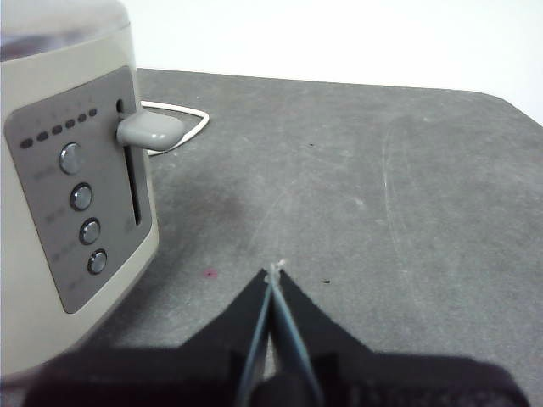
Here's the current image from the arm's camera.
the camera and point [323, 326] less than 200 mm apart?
Yes
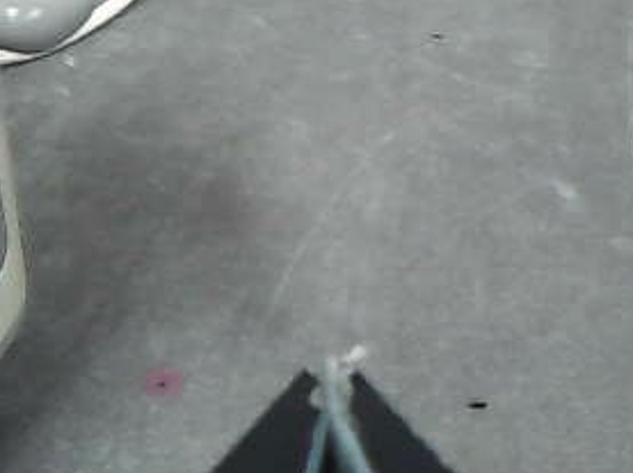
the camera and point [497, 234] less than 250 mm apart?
No
